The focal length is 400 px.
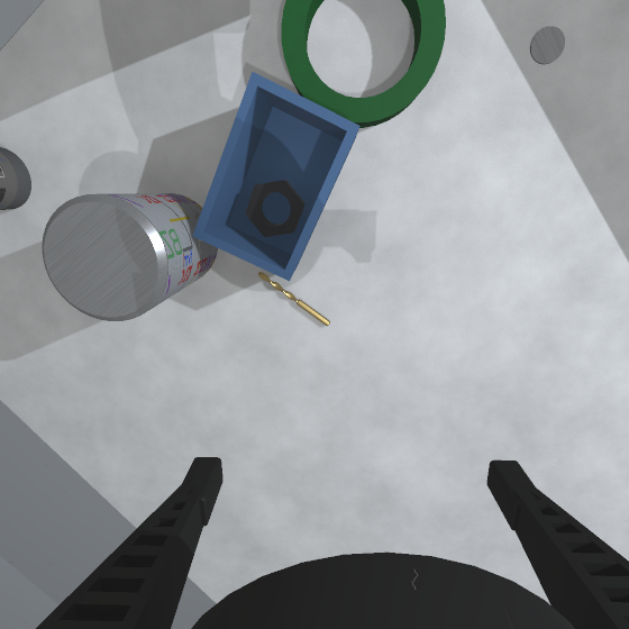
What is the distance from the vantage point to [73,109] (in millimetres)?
306

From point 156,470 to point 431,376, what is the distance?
11.27 inches

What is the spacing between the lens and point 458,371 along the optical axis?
0.353 m

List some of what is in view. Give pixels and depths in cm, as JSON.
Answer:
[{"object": "can", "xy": [124, 252], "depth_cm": 22.4}, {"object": "coin", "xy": [547, 45], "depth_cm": 27.6}, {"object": "nut", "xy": [260, 216], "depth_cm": 30.2}, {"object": "bin", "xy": [272, 157], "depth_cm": 30.6}]

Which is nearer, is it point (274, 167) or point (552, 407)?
point (274, 167)

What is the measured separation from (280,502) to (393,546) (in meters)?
0.128

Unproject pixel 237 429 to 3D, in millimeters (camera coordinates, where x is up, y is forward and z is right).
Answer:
(-111, 383, -74)

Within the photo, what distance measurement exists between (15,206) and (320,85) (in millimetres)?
261

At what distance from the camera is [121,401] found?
38.0 cm

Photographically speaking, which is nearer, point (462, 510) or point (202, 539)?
point (462, 510)

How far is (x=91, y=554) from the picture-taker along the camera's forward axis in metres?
1.441

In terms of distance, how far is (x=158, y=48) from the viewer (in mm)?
291

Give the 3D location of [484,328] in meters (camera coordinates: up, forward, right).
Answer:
(-0.012, 0.340, 0.145)

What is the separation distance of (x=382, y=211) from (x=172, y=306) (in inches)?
7.72

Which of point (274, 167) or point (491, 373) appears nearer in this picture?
point (274, 167)

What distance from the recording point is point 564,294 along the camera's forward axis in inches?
12.91

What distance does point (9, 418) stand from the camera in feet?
4.222

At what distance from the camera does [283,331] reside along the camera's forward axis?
1.150 ft
